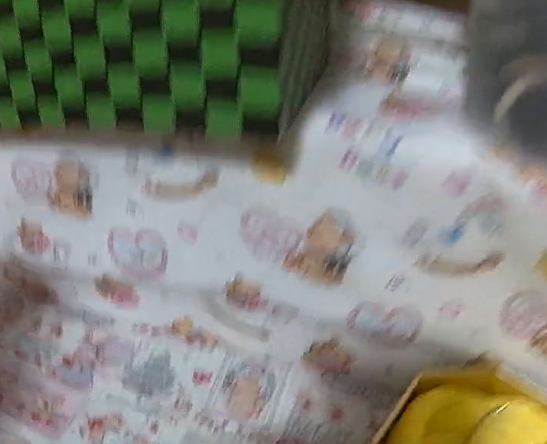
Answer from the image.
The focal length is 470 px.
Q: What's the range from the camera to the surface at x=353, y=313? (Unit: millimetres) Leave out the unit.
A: 223
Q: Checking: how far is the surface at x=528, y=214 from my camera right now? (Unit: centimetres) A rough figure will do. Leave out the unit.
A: 18
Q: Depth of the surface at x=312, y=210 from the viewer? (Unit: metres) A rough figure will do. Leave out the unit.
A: 0.20
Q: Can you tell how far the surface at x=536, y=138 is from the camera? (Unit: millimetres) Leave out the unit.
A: 182
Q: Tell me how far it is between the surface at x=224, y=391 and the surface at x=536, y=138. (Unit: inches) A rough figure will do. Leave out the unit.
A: 8
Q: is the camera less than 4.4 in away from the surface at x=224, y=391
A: no
